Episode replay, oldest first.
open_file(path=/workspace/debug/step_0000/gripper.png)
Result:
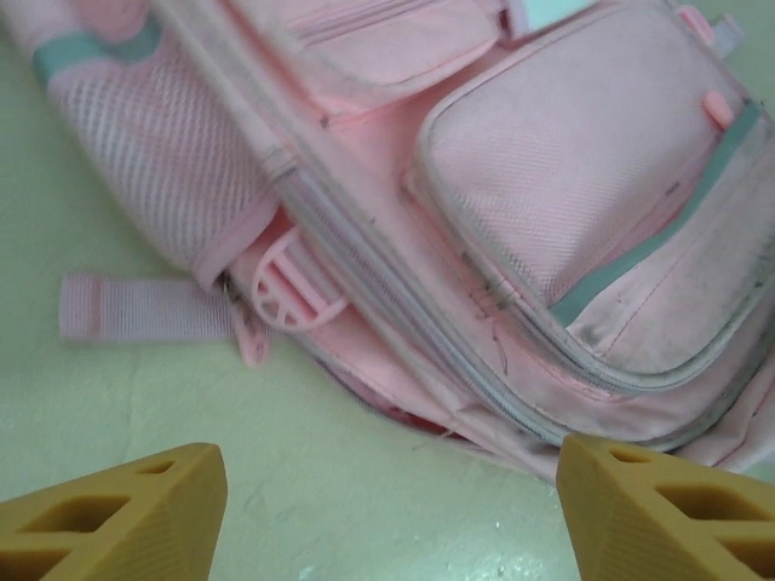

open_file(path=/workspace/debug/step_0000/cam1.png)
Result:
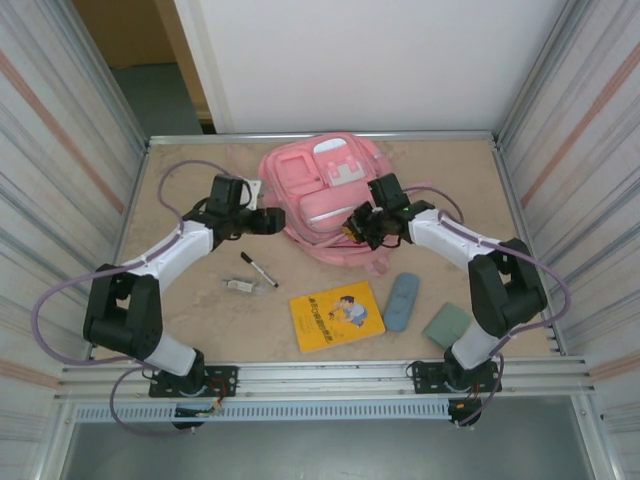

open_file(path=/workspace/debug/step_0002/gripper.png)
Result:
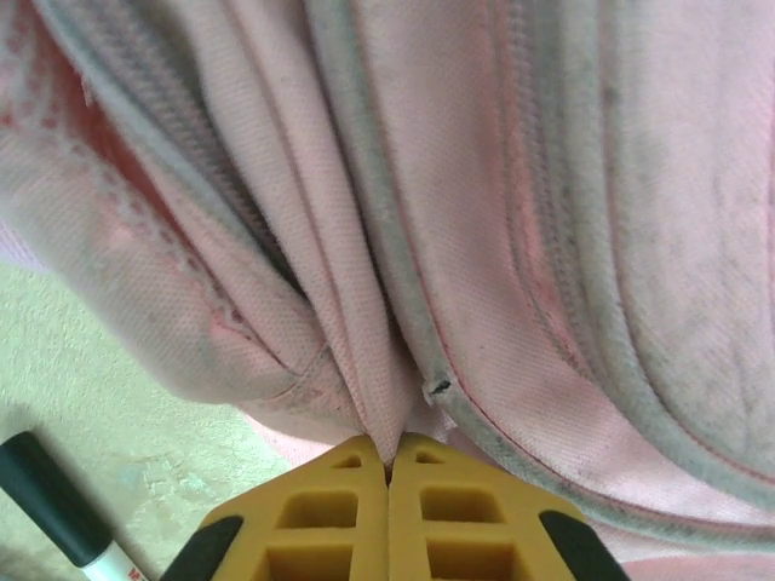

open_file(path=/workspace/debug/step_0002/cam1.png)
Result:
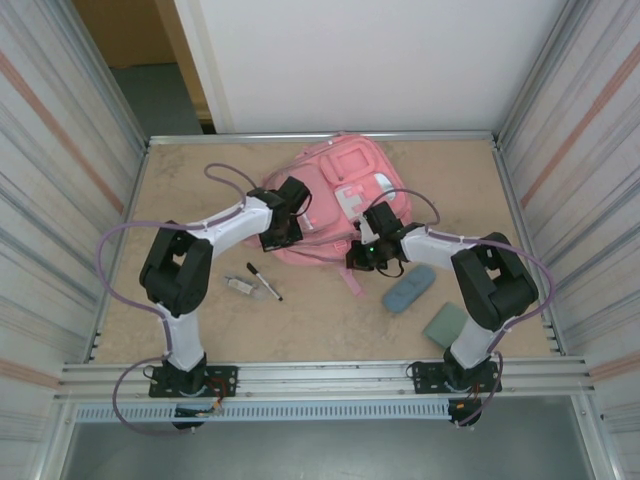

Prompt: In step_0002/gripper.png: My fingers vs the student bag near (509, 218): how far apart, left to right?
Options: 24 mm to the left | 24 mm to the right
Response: 24 mm to the right

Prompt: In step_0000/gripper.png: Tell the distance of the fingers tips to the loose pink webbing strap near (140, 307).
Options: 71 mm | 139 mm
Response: 139 mm

